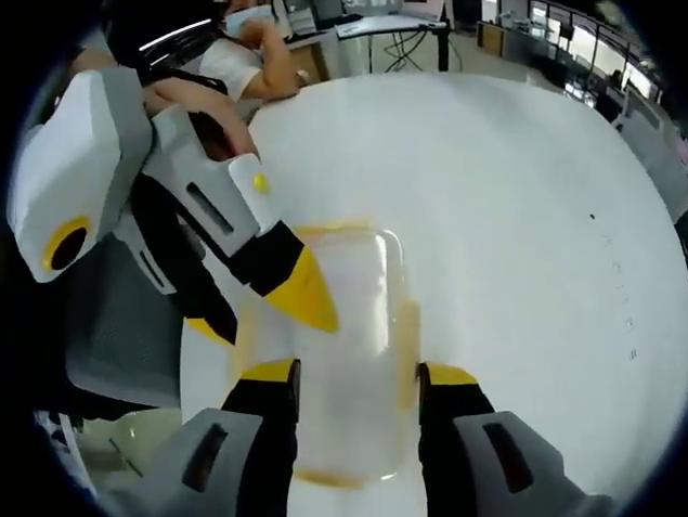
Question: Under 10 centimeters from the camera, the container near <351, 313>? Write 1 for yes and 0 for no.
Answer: 0

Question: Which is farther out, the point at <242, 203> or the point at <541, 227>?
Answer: It's the point at <541, 227>.

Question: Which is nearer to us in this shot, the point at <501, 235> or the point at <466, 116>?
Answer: The point at <501, 235>, it seems.

